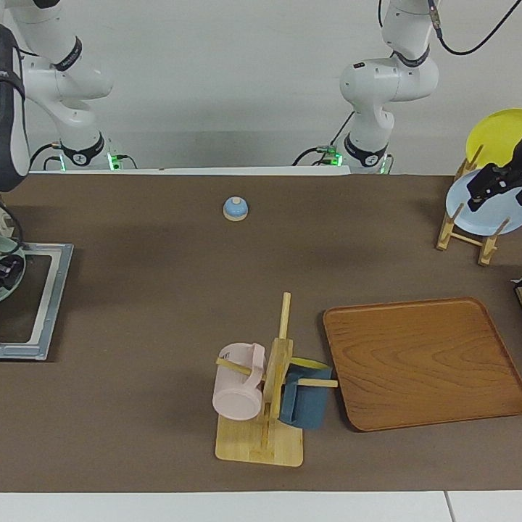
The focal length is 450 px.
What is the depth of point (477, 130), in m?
1.127
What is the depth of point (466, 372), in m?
0.918
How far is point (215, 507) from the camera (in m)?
0.769
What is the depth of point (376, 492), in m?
0.786
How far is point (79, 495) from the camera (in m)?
0.775
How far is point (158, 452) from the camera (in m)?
0.822
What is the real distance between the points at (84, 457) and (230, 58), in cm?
139.2
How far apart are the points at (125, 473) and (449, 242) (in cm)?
89.8
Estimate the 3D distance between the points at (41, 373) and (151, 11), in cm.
121.2
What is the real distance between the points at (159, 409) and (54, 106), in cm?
80.4
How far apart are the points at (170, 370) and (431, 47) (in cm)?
96.2
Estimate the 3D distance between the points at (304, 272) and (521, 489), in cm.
57.2
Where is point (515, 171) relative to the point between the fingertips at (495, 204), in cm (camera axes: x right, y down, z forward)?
-2.9, -3.7, -9.7
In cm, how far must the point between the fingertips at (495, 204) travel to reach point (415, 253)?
32.9
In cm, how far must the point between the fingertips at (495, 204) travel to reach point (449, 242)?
34.0
